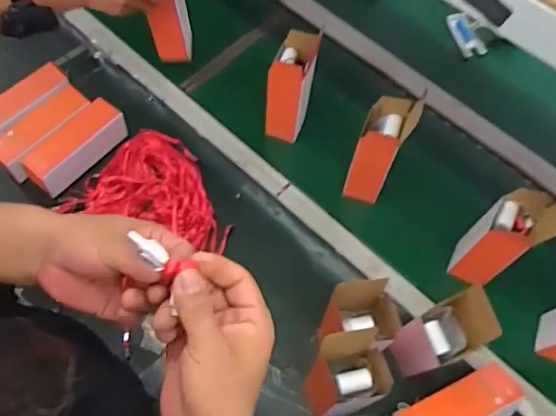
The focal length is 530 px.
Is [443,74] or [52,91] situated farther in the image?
[443,74]

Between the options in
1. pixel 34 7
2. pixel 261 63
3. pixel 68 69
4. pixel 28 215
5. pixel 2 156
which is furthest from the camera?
pixel 261 63

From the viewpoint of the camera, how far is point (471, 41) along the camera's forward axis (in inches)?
43.07

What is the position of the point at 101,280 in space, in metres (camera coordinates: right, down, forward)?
(-0.143, 0.058, 0.421)

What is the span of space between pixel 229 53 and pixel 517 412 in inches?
32.34

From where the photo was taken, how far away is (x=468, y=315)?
643mm

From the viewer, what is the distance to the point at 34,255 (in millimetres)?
416

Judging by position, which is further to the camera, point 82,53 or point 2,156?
point 82,53

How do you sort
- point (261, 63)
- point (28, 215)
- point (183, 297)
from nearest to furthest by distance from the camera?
point (183, 297) < point (28, 215) < point (261, 63)

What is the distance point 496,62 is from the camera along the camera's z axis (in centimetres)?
108.3

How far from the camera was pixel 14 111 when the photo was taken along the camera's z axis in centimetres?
88.4

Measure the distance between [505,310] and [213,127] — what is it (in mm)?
616

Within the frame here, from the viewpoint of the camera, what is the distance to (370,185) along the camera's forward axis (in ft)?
2.891

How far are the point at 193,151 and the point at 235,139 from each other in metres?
0.079

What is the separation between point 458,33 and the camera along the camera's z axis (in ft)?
3.623

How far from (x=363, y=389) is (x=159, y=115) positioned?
2.005 ft

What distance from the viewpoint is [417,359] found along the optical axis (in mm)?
674

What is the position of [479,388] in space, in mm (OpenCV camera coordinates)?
(271, 243, 726)

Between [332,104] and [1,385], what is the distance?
32.41 inches

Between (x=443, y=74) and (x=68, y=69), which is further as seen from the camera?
(x=443, y=74)

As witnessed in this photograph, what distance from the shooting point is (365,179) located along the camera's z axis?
86.3 centimetres

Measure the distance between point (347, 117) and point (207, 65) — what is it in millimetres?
312

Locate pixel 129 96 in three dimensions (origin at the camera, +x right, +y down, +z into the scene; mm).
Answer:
(-278, -209, 982)
